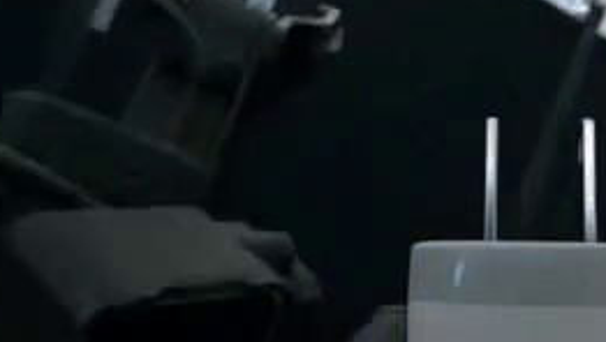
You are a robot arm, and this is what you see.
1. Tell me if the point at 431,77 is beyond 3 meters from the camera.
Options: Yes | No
No
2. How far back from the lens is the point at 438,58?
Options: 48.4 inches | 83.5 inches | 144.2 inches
48.4 inches
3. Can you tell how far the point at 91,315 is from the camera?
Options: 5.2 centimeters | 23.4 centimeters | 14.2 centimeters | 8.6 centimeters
14.2 centimeters
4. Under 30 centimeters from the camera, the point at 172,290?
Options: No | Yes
Yes
